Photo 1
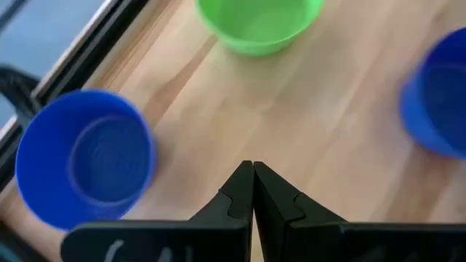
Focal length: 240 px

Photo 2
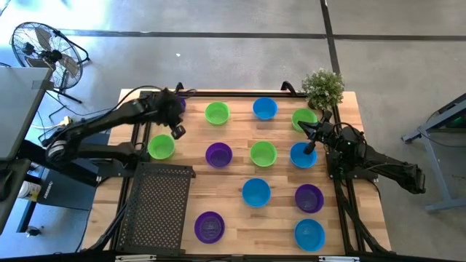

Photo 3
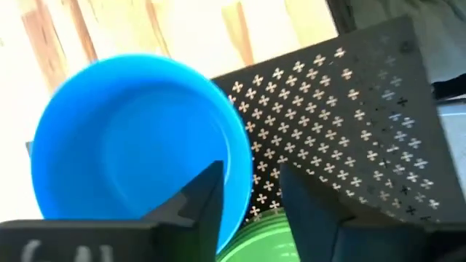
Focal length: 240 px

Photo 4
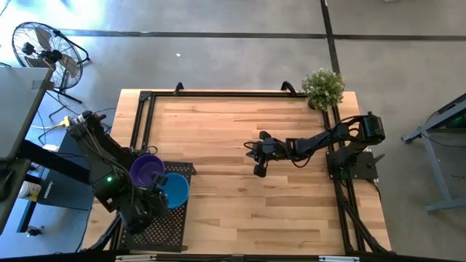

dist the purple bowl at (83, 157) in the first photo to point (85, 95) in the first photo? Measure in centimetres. 7.2 cm
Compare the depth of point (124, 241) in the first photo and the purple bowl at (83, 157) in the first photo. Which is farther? The purple bowl at (83, 157) in the first photo
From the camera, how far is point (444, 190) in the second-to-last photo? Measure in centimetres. 17.5 cm
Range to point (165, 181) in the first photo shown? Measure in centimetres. 23.6 cm
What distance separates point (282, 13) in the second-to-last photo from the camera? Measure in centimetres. 31.7 cm
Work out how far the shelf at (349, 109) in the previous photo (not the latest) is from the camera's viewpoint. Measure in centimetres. 17.9 cm
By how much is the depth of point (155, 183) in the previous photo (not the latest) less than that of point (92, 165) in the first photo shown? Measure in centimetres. 7.5 cm
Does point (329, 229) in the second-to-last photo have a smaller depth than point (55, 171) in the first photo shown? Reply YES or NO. YES
